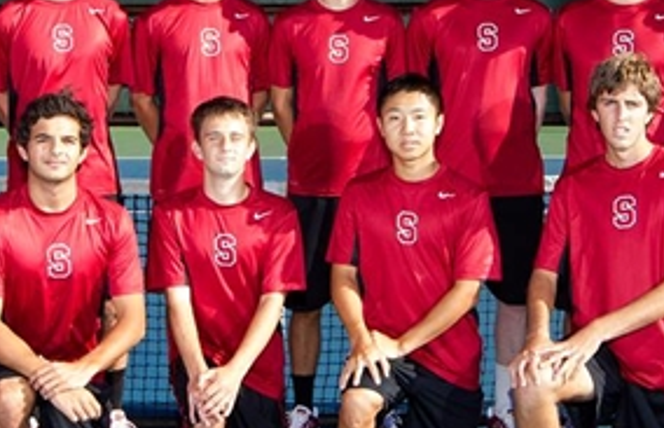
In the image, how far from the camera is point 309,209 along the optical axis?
502cm

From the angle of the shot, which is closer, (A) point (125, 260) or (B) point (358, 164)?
(A) point (125, 260)

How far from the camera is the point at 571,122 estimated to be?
4872 mm

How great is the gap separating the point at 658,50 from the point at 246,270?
1.89 metres

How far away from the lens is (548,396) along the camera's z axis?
3.91 meters

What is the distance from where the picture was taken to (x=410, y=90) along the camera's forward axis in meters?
4.12

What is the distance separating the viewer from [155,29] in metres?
4.93

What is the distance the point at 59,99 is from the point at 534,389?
6.14 ft

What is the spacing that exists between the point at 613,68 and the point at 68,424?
2.21 metres

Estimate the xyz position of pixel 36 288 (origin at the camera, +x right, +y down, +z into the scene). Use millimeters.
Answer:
(-1030, 260, 4085)

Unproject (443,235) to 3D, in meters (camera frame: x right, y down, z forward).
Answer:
(0.40, 0.07, 4.25)

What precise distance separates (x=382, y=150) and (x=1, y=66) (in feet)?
5.31

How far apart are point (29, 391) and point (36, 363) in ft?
0.36

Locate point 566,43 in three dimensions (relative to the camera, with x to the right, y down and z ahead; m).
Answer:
(0.96, -0.70, 4.86)

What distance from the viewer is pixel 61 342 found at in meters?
4.17

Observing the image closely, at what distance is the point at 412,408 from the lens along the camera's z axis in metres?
4.19

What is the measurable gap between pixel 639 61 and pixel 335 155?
1.36 meters

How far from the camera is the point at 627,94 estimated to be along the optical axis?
4.05 m

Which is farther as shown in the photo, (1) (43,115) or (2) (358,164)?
(2) (358,164)

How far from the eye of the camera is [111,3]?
4.97m
